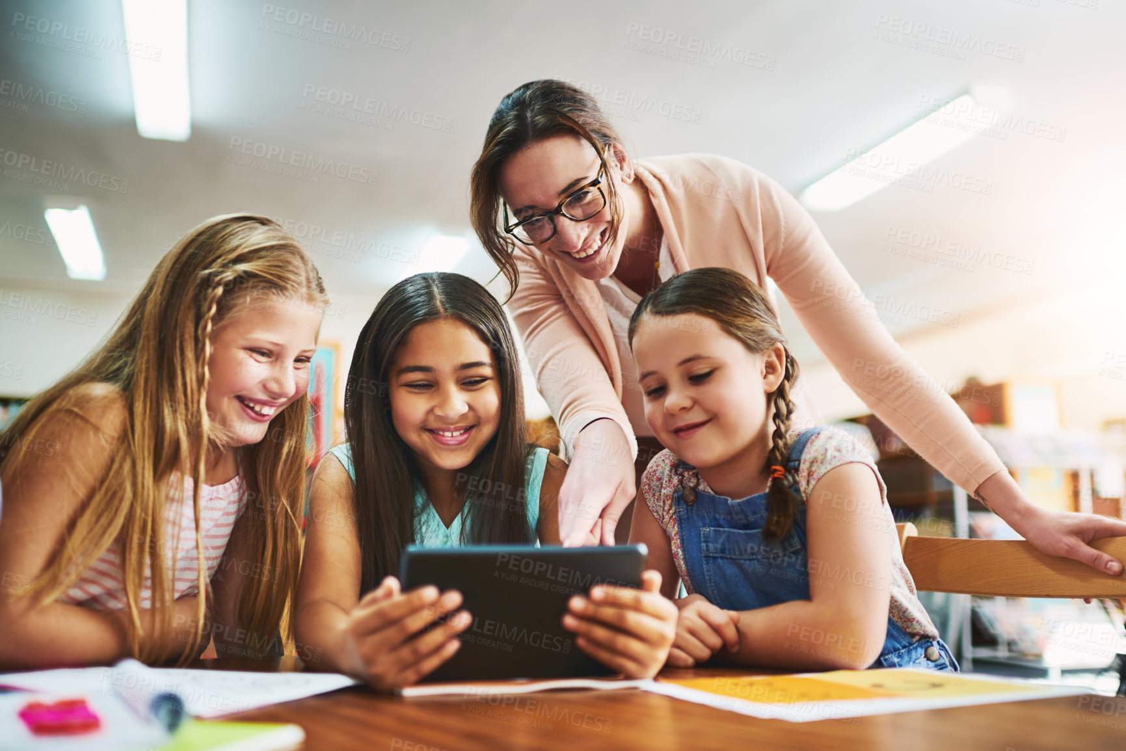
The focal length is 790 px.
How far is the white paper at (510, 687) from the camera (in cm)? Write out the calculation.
Opposite edges: (399, 692), (652, 682)
Actual size ≈ 24.1 cm
Size in pixels = √((652 − 399)² + (692 − 682)²) = 253 px
Depth = focal length × actual size / size in pixels = 790 × 24.1 / 253 = 75.3 cm
